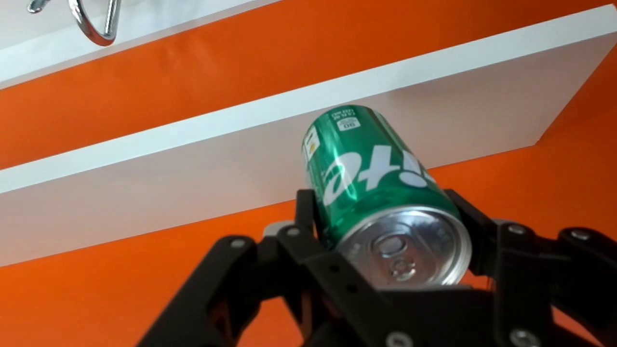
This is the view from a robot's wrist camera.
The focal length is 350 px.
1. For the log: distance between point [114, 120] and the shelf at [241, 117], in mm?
approx 448 millimeters
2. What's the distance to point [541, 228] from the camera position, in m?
Roughly 0.404 meters from the viewpoint.
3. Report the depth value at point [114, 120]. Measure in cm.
63.7 centimeters, roughly.
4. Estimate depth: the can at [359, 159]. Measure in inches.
The depth is 5.7 inches.
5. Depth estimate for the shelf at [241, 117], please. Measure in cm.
Roughly 30.1 centimeters.
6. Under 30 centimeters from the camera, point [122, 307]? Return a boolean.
False
